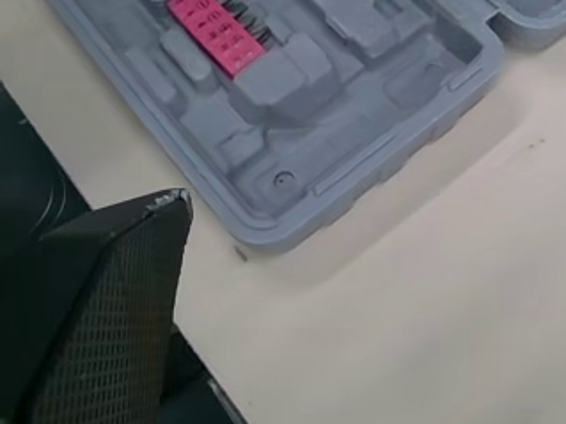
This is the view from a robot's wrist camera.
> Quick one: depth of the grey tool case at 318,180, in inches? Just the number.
9
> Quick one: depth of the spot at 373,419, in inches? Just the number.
9
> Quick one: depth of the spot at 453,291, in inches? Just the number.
9
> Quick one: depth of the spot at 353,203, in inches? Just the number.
10
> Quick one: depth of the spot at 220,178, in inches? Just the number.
10
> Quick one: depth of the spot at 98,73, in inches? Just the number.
11
